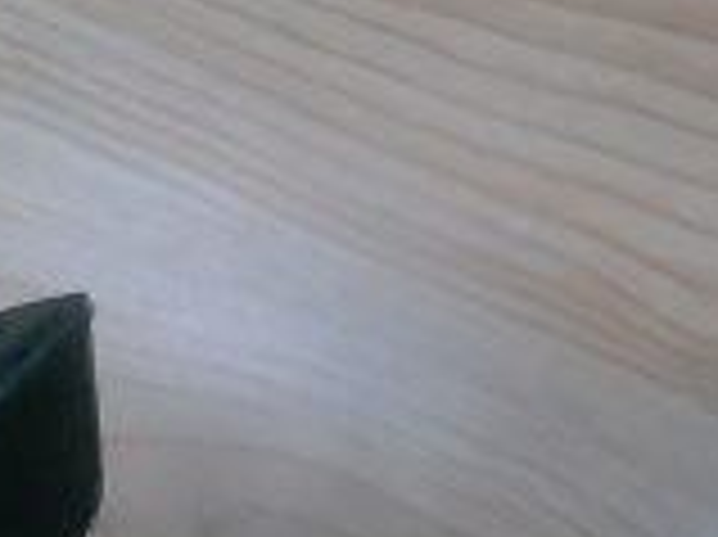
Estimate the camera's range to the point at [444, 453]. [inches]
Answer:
5.1 inches.
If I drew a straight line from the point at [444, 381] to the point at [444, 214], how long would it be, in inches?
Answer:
1.2 inches.
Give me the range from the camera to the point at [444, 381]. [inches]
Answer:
5.4 inches.
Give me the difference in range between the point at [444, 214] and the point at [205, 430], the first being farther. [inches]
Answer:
0.8 inches.
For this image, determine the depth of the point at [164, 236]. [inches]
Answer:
6.0 inches.
